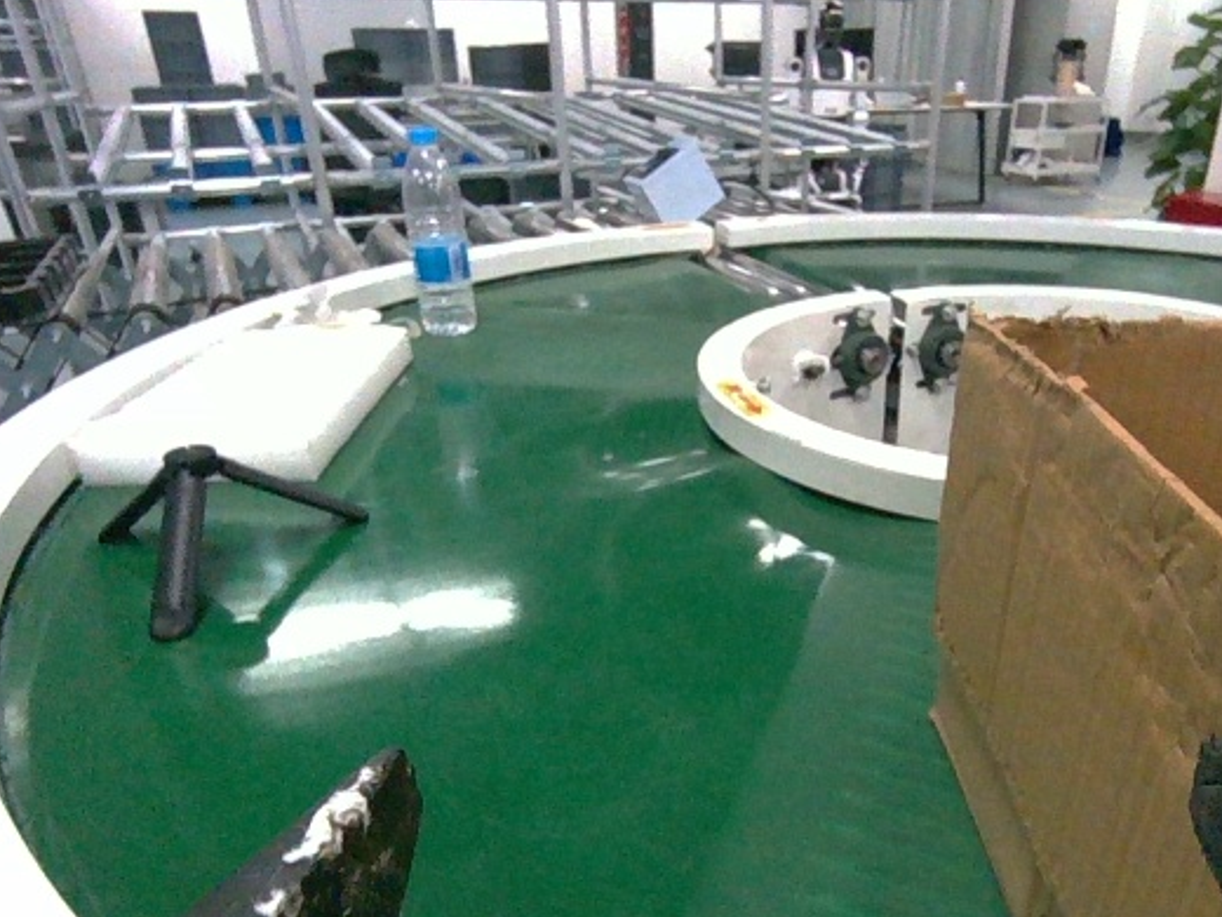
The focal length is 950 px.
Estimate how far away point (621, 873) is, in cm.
39.4
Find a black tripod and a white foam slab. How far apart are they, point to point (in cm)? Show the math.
Black tripod: pixel (186, 532), depth ≈ 57.4 cm
White foam slab: pixel (247, 396), depth ≈ 79.3 cm
Difference in the image plane ≈ 14.6 cm
Depth difference = 79.3 - 57.4 = 21.9 cm
Straight-line distance = √(difference in the image plane² + depth difference²) = √(14.6² + 21.9²) = 26.3 cm
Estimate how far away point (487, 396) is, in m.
0.903
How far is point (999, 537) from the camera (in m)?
0.344
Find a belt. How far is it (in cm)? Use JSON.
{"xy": [572, 685], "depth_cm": 50.9}
